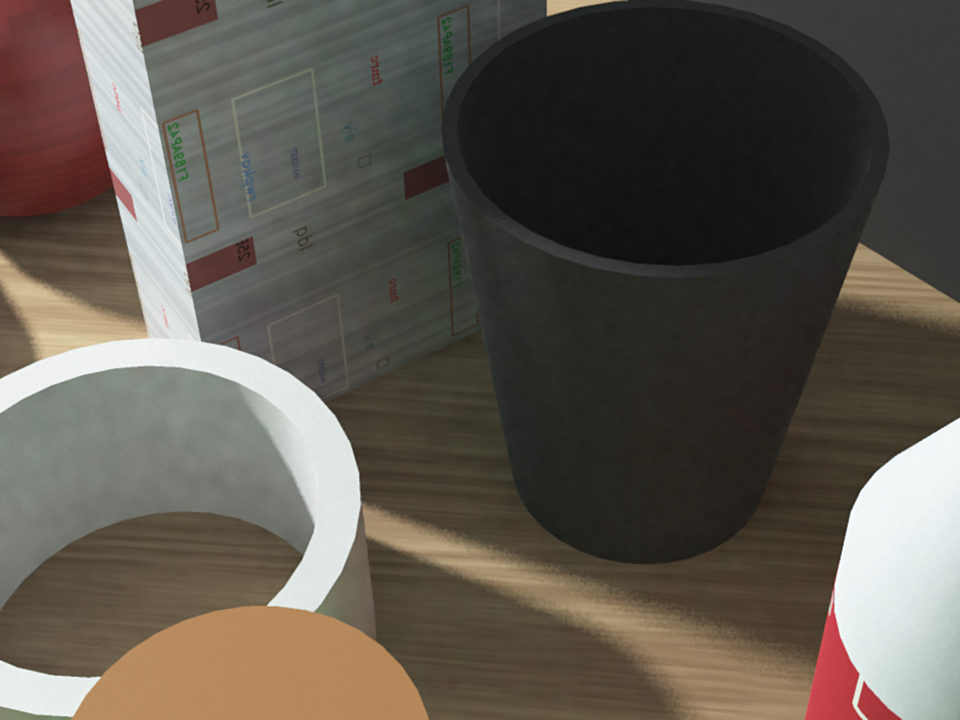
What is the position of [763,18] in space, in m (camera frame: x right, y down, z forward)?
(0.058, -0.070, 0.340)

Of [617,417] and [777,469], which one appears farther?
[777,469]

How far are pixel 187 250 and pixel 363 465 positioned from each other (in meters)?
0.072

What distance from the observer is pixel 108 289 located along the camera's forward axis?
43.1 centimetres

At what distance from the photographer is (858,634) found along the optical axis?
24.9 centimetres

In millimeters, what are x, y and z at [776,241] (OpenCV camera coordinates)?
(64, -26, 360)

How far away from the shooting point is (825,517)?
0.374 metres

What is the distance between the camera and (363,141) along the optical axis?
35.5 cm

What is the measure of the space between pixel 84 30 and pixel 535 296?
0.112 meters

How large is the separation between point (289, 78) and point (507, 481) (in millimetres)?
108

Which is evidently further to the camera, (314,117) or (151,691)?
(314,117)

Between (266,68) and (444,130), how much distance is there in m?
0.040

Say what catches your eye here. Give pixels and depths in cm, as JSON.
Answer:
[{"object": "cup", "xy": [656, 175], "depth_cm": 36.8}]

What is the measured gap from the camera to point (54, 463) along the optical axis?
35.6cm

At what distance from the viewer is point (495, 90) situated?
336mm

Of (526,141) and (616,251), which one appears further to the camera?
(616,251)

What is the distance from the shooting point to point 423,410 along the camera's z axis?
400 mm

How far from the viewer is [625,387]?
31.4cm
